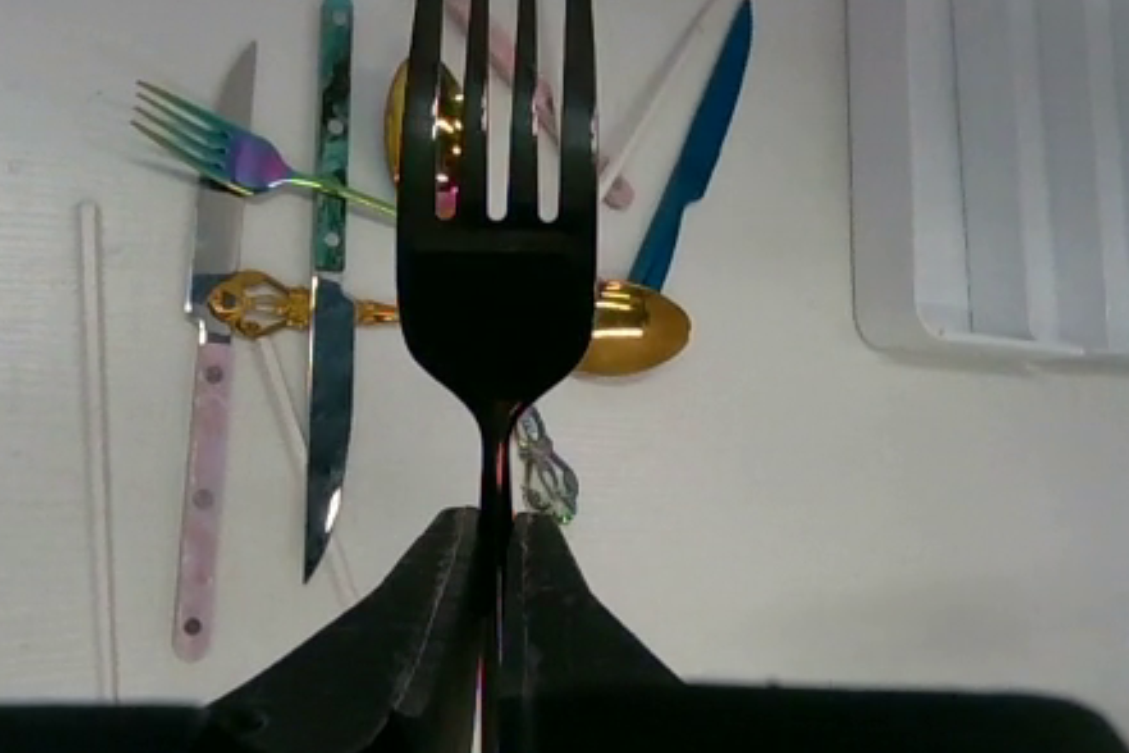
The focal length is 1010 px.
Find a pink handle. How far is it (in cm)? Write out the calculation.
Position in the image: (211, 400)
Edges: (190, 659), (217, 340)
Size in pixels = √((217 − 190)² + (659 − 340)²) = 320 px
Real size ≈ 11.7 cm
Depth = focal length × real size ÷ size in pixels = 1010 × 11.7 ÷ 320 = 36.9 cm
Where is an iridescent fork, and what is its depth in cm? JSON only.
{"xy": [216, 147], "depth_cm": 37.5}
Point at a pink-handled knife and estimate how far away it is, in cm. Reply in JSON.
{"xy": [216, 247], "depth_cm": 37.6}
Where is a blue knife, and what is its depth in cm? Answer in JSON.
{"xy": [695, 170], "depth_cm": 48.4}
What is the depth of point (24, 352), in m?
0.345
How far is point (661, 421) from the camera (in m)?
0.468
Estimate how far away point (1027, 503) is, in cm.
58.6
